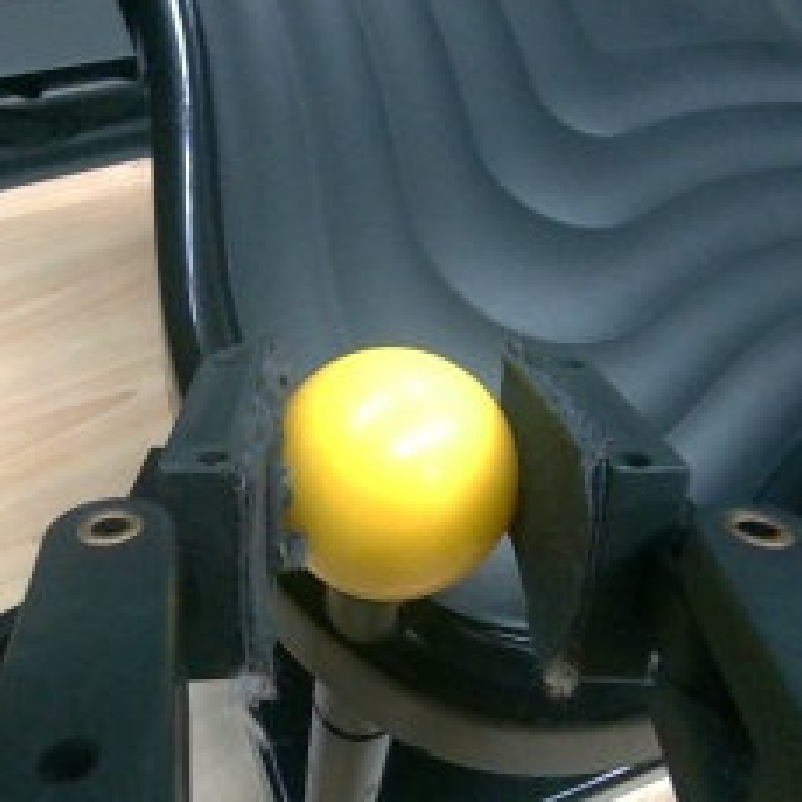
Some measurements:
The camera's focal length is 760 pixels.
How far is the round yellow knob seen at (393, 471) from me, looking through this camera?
Close to 0.09 metres.
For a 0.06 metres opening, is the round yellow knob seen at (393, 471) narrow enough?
Yes.
